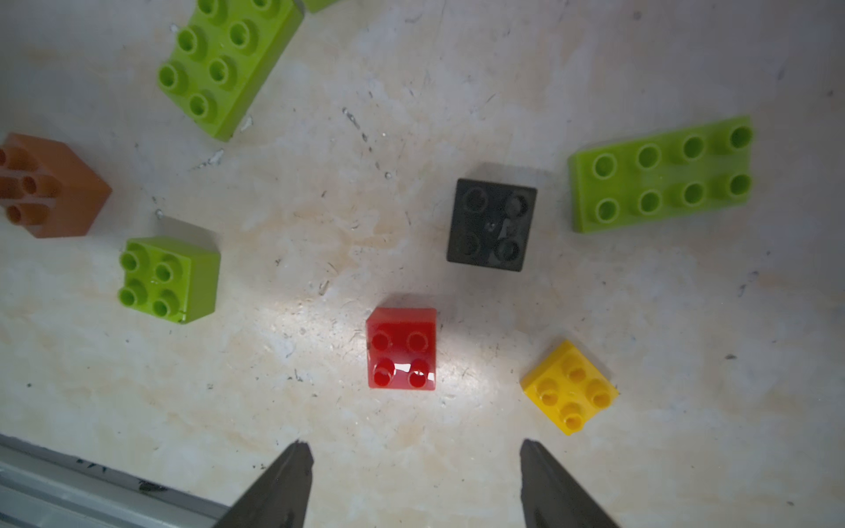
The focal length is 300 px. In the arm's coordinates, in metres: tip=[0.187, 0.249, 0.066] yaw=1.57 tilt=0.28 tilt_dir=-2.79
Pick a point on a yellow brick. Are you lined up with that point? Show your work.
Yellow brick: pixel (567, 387)
Going straight down, the gripper lands at: (426, 384)
Offset right in the image ≈ 0.066 m
Offset up in the image ≈ -0.005 m
Image right, in the arm's axes = (cos(yaw), sin(yaw)) = (cos(1.57), sin(1.57)) = (0.001, 1.000)
Image up, in the arm's axes = (-sin(yaw), cos(yaw)) = (-1.000, 0.001)
Move = offset right · image right + offset up · image up = 0.066 · (0.001, 1.000) + (-0.005) · (-1.000, 0.001) = (0.005, 0.066) m
Target = tip + move = (0.187, 0.249) + (0.005, 0.066) = (0.192, 0.315) m
Distance to move = √(0.005² + 0.066²) = 0.066 m
Lined up (within 0.02 m)? 0.066 ≥ 0.02, so no
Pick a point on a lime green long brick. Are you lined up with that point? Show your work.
Lime green long brick: pixel (676, 173)
Going straight down, the gripper lands at: (426, 384)
Offset right in the image ≈ 0.098 m
Offset up in the image ≈ 0.085 m
Image right, in the arm's axes = (cos(yaw), sin(yaw)) = (cos(1.57), sin(1.57)) = (0.001, 1.000)
Image up, in the arm's axes = (-sin(yaw), cos(yaw)) = (-1.000, 0.001)
Move = offset right · image right + offset up · image up = 0.098 · (0.001, 1.000) + 0.085 · (-1.000, 0.001) = (-0.085, 0.098) m
Target = tip + move = (0.187, 0.249) + (-0.085, 0.098) = (0.102, 0.347) m
Distance to move = √((-0.085)² + 0.098²) = 0.130 m
Lined up (within 0.02 m)? 0.130 ≥ 0.02, so no
